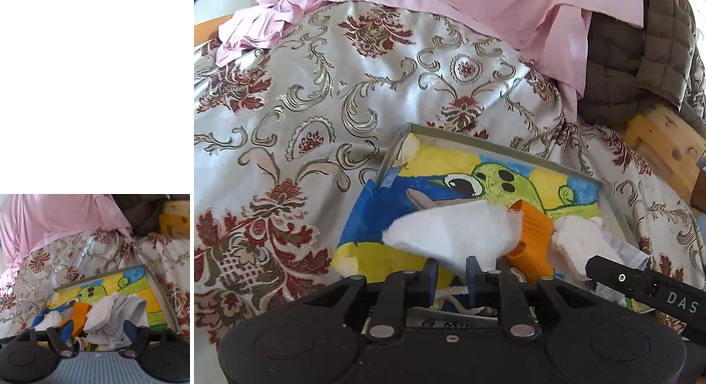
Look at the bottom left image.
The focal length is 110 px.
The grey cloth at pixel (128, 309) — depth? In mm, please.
167 millimeters
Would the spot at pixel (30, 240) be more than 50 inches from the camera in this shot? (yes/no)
no
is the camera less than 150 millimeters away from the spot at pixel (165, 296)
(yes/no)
no
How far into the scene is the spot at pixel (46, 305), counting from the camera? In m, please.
0.360 meters
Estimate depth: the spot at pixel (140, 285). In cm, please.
29.3 centimeters
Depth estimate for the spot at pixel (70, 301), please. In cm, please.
36.6 centimeters
